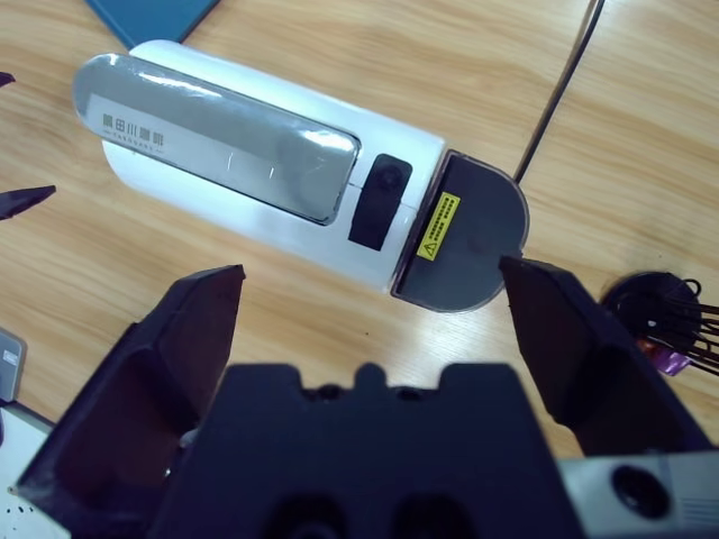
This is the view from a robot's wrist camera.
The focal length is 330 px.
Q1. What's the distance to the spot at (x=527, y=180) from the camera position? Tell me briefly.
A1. The depth of the spot at (x=527, y=180) is 0.374 m.

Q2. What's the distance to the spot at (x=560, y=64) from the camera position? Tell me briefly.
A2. The depth of the spot at (x=560, y=64) is 0.358 m.

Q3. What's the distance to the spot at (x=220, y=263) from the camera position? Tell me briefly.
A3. The depth of the spot at (x=220, y=263) is 0.420 m.

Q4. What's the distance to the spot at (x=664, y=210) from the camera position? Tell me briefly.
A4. The depth of the spot at (x=664, y=210) is 0.360 m.

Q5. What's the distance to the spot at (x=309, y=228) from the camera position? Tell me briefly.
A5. The depth of the spot at (x=309, y=228) is 0.186 m.

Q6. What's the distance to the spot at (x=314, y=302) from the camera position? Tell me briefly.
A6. The depth of the spot at (x=314, y=302) is 0.412 m.

